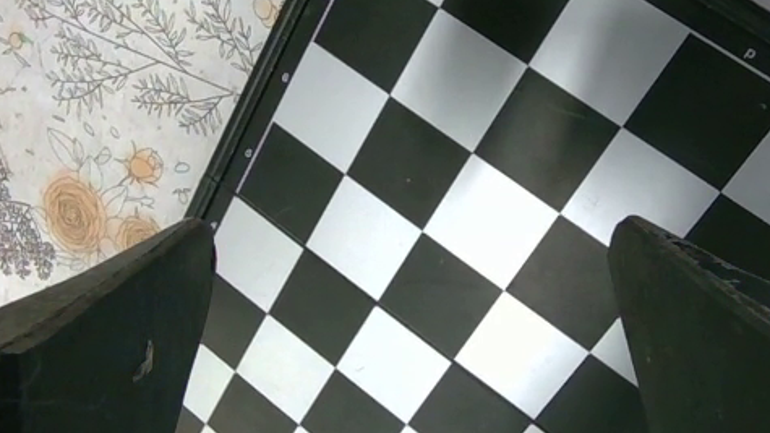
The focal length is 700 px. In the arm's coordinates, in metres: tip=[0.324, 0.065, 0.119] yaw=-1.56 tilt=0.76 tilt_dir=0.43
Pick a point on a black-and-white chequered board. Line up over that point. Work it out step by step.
Black-and-white chequered board: at (511, 109)
Where the gripper would land: (515, 148)
Offset right in the picture: about -0.001 m
Offset up in the picture: about 0.013 m
Picture right, in the arm's axes = (cos(yaw), sin(yaw)) = (cos(-1.56), sin(-1.56)) = (0.011, -1.000)
Picture up, in the arm's axes = (-sin(yaw), cos(yaw)) = (1.000, 0.011)
Move = offset right * picture right + offset up * picture up = -0.001 * (0.011, -1.000) + 0.013 * (1.000, 0.011) = (0.013, 0.001) m
Goal = tip + move = (0.324, 0.065) + (0.013, 0.001) = (0.337, 0.066) m
Distance to move = sqrt(0.013^2 + 0.001^2) = 0.013 m
Lined up to begin with (within 0.02 m)? 0.013 < 0.02, so yes
